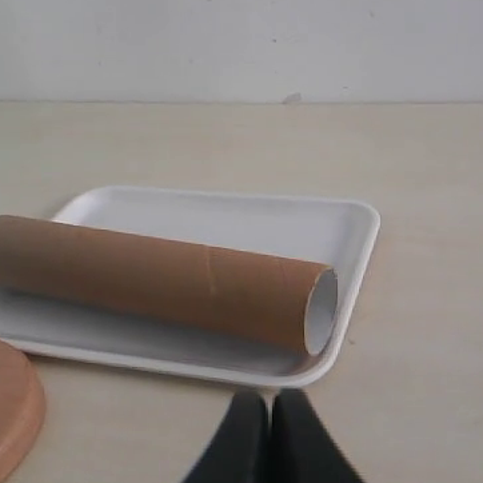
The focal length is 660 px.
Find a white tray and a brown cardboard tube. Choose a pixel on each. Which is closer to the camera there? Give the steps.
White tray: at (324, 230), depth ~ 49.5 cm
Brown cardboard tube: at (256, 296), depth ~ 35.9 cm
Depths: 35.9 < 49.5
Answer: brown cardboard tube
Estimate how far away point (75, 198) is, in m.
0.571
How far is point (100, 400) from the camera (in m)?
0.384
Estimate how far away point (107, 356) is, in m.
0.401
